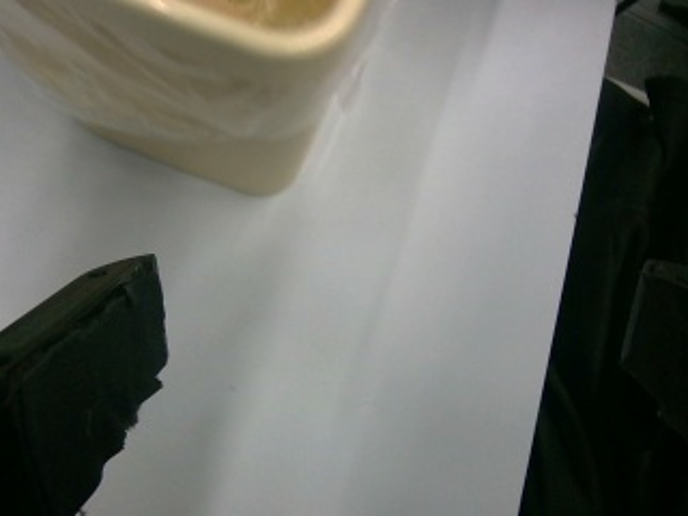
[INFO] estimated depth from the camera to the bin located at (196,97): 17.1 cm.
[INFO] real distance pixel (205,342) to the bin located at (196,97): 13.5 cm.
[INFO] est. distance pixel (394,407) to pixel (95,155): 22.2 cm.
